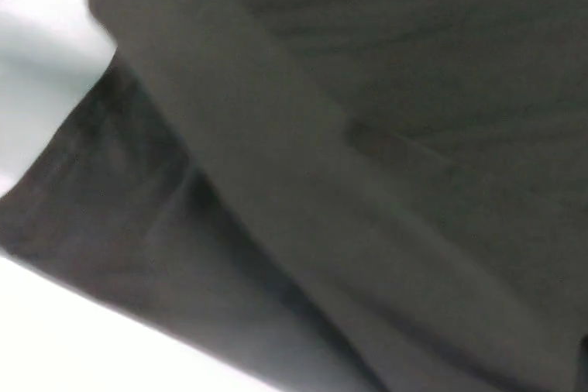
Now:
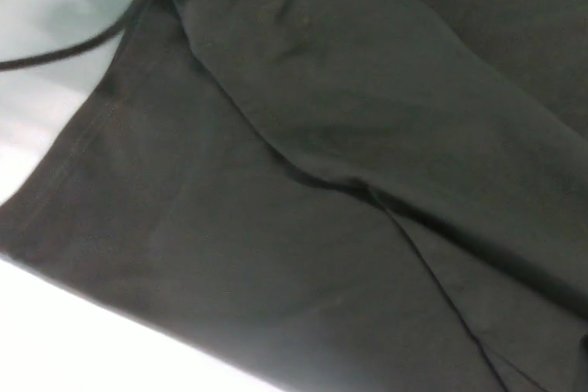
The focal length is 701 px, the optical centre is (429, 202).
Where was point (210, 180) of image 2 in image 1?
[207, 178]
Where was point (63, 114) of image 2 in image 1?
[62, 109]
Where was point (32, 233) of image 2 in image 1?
[28, 228]
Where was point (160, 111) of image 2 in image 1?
[158, 108]
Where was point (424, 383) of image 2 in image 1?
[417, 384]
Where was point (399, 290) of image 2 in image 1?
[393, 291]
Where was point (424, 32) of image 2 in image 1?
[423, 34]
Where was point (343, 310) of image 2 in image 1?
[337, 310]
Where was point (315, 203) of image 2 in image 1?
[311, 202]
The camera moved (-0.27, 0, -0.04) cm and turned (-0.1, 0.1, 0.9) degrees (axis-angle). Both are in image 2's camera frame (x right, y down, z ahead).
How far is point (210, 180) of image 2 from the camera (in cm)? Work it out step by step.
Match in image 1: (207, 178)
Lens distortion: small
With the camera's turn undone = (207, 178) rotated by (0.1, -0.1, -0.9) degrees = (205, 180)
Shift in x = 205 − 210 = -5 px, too small to triangulate
Depth ≈ 42.8 cm
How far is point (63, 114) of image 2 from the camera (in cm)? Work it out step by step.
Match in image 1: (62, 109)
Lens distortion: small
With the camera's turn undone = (62, 109) rotated by (0.1, -0.1, -0.9) degrees = (59, 113)
Shift in x = 59 − 63 = -4 px, too small to triangulate
Depth ≈ 47.2 cm
